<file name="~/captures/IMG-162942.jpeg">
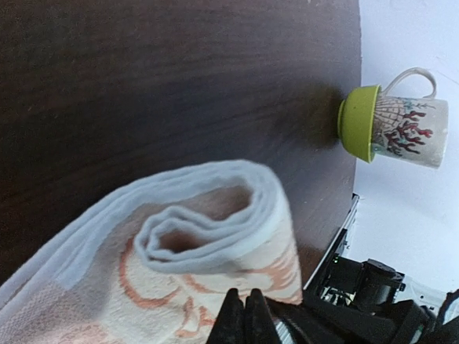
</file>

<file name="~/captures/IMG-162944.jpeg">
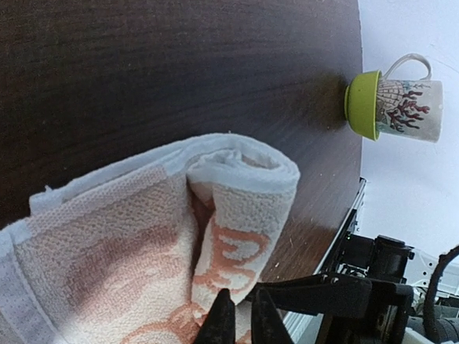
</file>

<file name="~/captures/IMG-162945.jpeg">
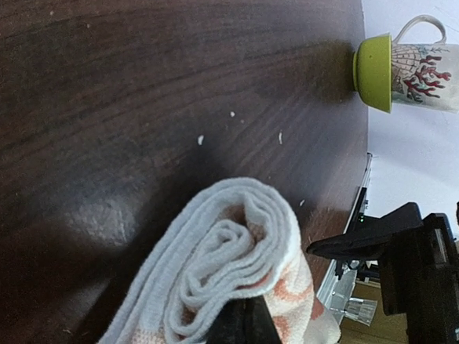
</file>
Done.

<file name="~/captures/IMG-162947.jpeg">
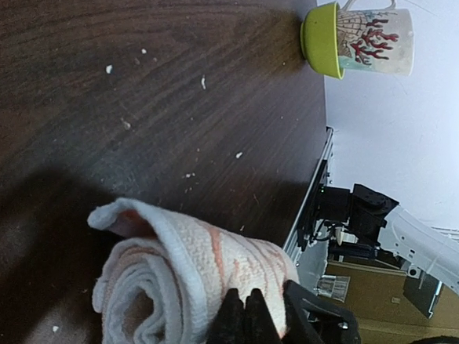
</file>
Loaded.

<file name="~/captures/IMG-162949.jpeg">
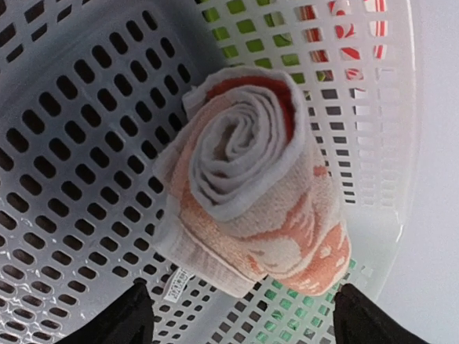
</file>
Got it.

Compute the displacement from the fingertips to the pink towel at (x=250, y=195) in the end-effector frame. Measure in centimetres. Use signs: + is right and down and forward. [+0.2, -4.0, +1.4]
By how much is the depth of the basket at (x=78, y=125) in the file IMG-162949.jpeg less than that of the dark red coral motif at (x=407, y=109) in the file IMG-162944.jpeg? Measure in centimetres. 21.2
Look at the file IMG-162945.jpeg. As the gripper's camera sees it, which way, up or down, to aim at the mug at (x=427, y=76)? up
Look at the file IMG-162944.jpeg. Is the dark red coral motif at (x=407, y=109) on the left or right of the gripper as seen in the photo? right
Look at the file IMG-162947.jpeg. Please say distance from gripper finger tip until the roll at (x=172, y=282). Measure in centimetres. 3.3
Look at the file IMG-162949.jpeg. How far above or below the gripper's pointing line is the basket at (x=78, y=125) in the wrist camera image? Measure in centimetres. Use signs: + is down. -6.3
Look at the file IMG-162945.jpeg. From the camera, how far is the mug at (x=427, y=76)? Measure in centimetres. 24.9
